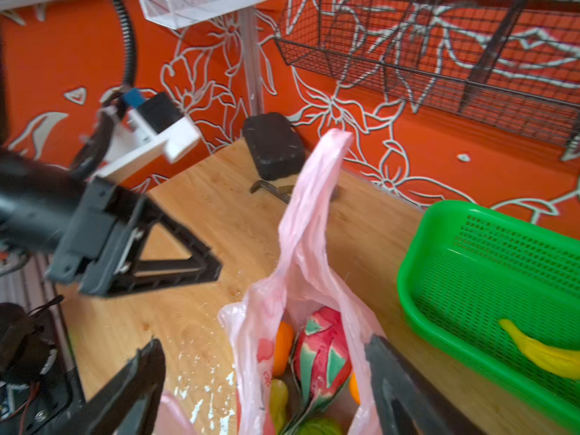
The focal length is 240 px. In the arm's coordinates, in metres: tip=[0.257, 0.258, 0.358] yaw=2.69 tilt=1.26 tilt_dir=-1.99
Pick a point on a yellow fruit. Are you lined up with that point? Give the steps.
Yellow fruit: pixel (279, 388)
Spot straight below the gripper: below the picture
Offset right in the picture ≈ -0.009 m
Offset up in the picture ≈ 0.039 m
Picture right, in the arm's axes = (cos(yaw), sin(yaw)) = (cos(2.69), sin(2.69)) = (-0.900, 0.436)
Picture up, in the arm's axes = (-sin(yaw), cos(yaw)) = (-0.436, -0.900)
Move = offset right × picture right + offset up × picture up = -0.009 × (-0.900, 0.436) + 0.039 × (-0.436, -0.900) = (-0.009, -0.039) m
New position = tip + move = (0.257, 0.258) + (-0.009, -0.039) = (0.248, 0.219) m
Distance to move = √((-0.009)² + (-0.039)²) = 0.040 m
Lined up (within 0.02 m)? 0.040 ≥ 0.02, so no
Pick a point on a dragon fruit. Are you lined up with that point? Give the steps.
Dragon fruit: pixel (320, 358)
Spot straight below the gripper: below the picture
Offset right in the picture ≈ 0.049 m
Offset up in the picture ≈ 0.071 m
Picture right, in the arm's axes = (cos(yaw), sin(yaw)) = (cos(2.69), sin(2.69)) = (-0.900, 0.436)
Picture up, in the arm's axes = (-sin(yaw), cos(yaw)) = (-0.436, -0.900)
Move = offset right × picture right + offset up × picture up = 0.049 × (-0.900, 0.436) + 0.071 × (-0.436, -0.900) = (-0.075, -0.043) m
New position = tip + move = (0.257, 0.258) + (-0.075, -0.043) = (0.182, 0.215) m
Distance to move = √((-0.075)² + (-0.043)²) = 0.086 m
Lined up (within 0.02 m)? 0.086 ≥ 0.02, so no
